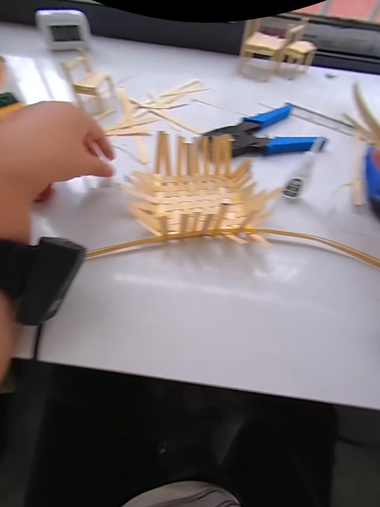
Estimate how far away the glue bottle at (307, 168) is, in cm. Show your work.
Endpoints: (322, 137), (287, 198)
Physical size ≈ 8.7 cm
Size in pixels = sqrt((322 - 287)^2 + (198 - 137)^2) = 70 px
Focal length ≈ 240 px
Depth = focal length * physical size / size in pixels = 240 * 8.7 / 70 = 29.8 cm
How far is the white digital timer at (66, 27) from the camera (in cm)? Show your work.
Endpoints: (37, 27), (90, 27)
Physical size ≈ 10.1 cm
Size in pixels = 90 - 37 = 53 px
Depth = focal length * physical size / size in pixels = 240 * 10.1 / 53 = 45.7 cm
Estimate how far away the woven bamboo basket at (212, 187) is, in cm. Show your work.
Endpoints: (125, 191), (281, 191)
Physical size ≈ 19.2 cm
Size in pixels = 281 - 125 = 156 px
Depth = focal length * physical size / size in pixels = 240 * 19.2 / 156 = 29.5 cm
